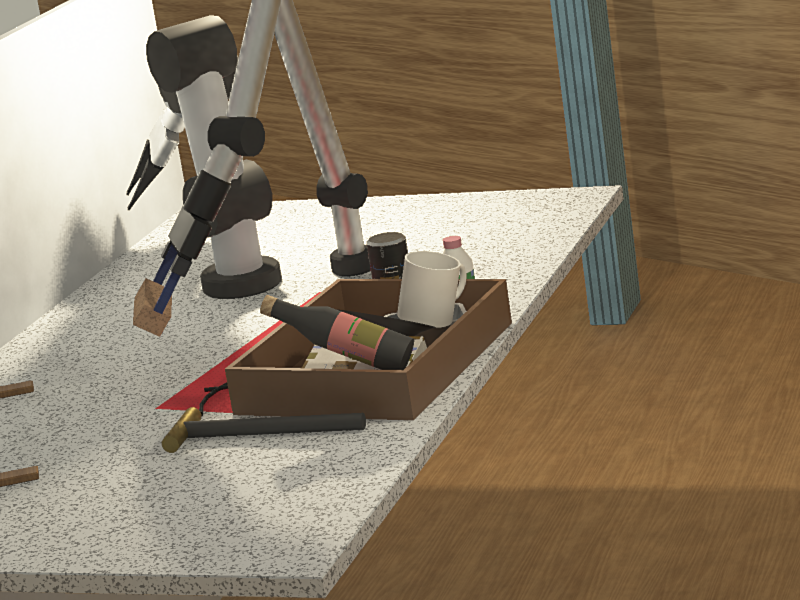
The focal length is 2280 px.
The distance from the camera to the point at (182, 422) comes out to 3.36 m.
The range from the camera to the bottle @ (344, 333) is 3.35 m.
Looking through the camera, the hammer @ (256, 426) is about 3.33 m away.
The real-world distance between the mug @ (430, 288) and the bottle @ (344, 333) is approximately 0.19 m.
